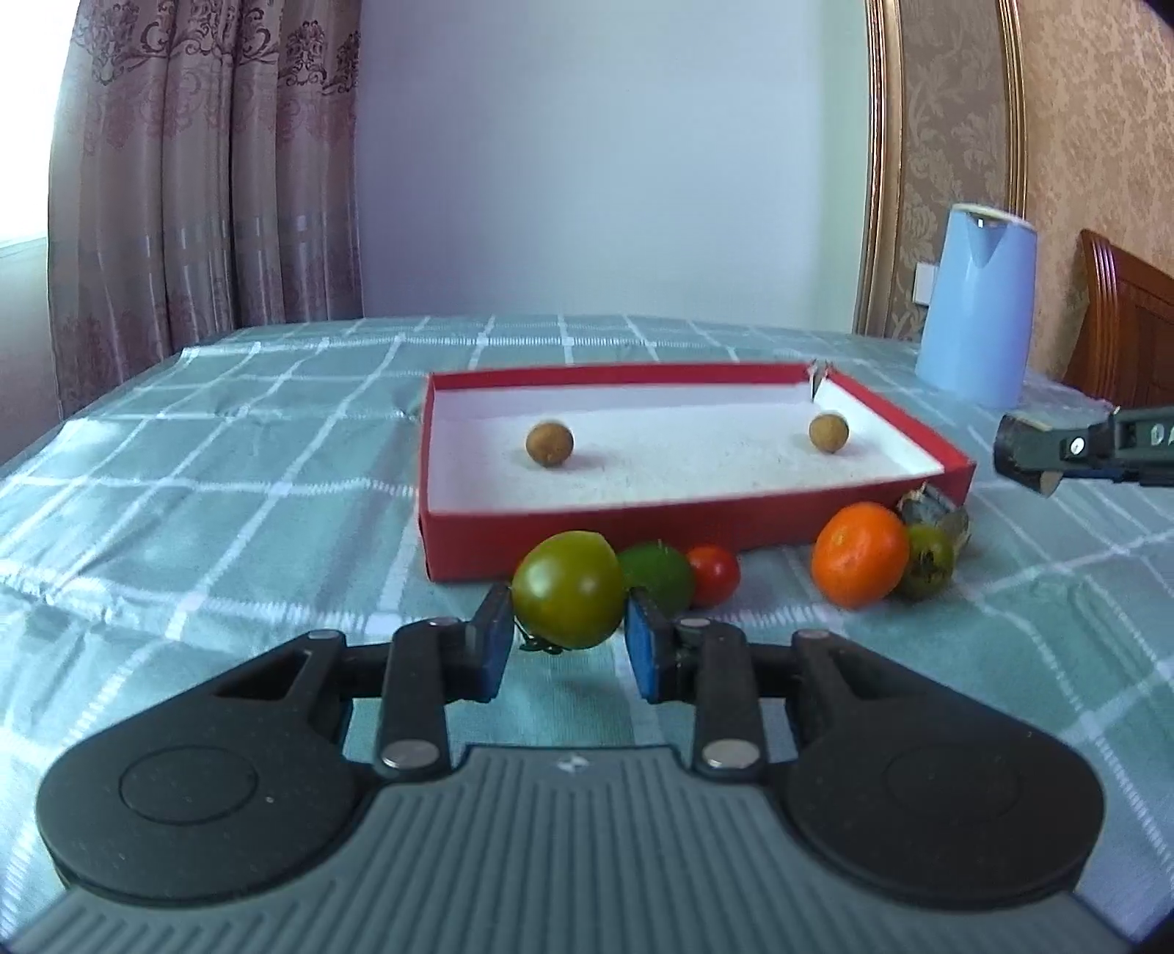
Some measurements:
1. Would cropping away the left half of the photo leave the orange fruit located at (862, 548) in it?
Yes
2. Moving from the orange fruit located at (862, 548) to the small round brown fruit located at (548, 442), does the horizontal pixel coordinate increase?
No
3. If a portrait-mode effect kept the foreground crisp and blurred the background, which of the green tomato located at (569, 584) or the small round brown fruit located at (548, 442) would end up sharper?
The green tomato
4. First claim: the orange fruit located at (862, 548) is closer to the camera than the small round brown fruit located at (548, 442). Second claim: the small round brown fruit located at (548, 442) is closer to the camera than the orange fruit located at (862, 548). Which should be accepted, the second claim or the first claim?
The first claim
